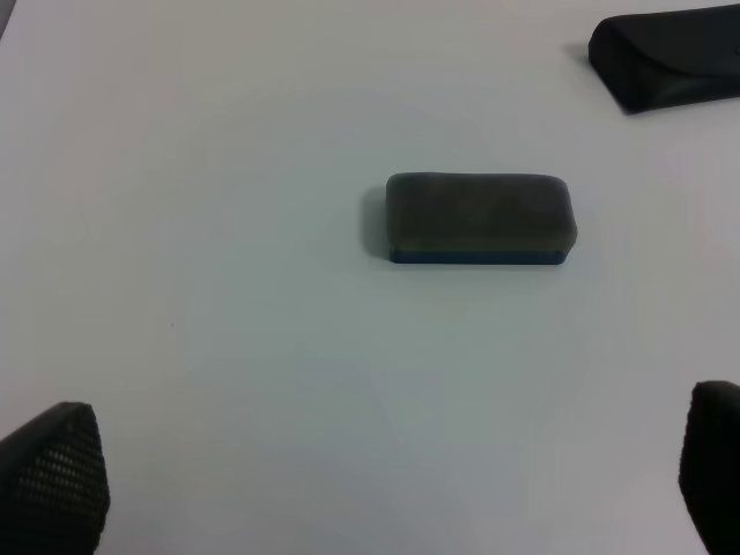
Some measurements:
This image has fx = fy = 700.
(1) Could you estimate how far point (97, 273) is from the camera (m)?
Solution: About 0.414 metres.
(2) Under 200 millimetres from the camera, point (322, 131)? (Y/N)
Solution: N.
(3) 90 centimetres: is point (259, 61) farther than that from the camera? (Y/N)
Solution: N.
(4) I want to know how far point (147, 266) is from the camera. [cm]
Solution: About 41.8 centimetres.
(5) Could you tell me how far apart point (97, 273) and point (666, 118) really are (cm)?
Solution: About 39.2 centimetres.
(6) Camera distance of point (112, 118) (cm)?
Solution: About 48.2 centimetres.
